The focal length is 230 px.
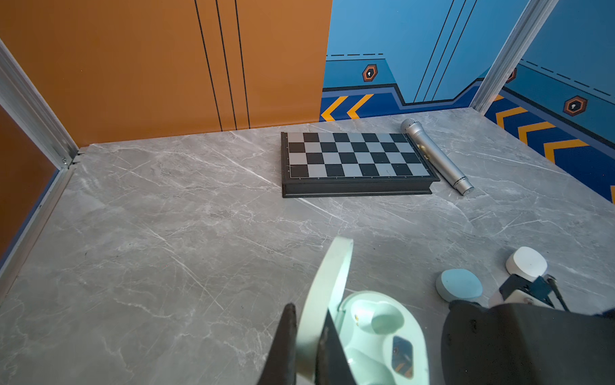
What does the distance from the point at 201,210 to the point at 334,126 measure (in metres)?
0.409

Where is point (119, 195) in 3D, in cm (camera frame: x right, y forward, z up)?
(-35.1, 42.2, -0.4)

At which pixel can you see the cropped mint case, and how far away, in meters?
[376,325], 0.109 meters

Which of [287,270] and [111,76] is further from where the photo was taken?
[111,76]

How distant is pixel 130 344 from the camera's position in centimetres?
28.0

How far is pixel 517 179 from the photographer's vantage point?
54.3cm

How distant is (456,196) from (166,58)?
66.8 centimetres

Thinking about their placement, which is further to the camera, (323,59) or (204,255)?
(323,59)

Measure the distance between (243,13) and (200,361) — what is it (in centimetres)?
55.3

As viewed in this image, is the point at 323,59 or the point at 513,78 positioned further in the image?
the point at 513,78

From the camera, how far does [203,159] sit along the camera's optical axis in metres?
0.503

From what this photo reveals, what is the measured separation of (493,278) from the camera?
1.224ft

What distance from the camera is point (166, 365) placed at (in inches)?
10.65

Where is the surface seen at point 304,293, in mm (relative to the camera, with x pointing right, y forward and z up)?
(-5, 335, -136)

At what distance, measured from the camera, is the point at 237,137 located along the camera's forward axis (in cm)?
56.4

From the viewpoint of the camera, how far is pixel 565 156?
62.1 centimetres

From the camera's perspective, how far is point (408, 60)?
2.059 ft

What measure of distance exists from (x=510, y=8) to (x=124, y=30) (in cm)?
93.3
